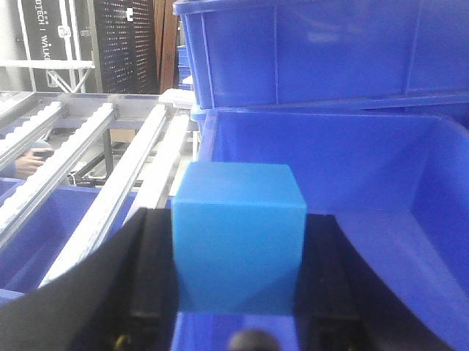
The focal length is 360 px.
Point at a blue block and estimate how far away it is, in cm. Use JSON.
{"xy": [239, 212], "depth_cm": 9.4}
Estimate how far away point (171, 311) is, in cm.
9.3
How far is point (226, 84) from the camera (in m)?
0.562
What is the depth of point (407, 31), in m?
0.506
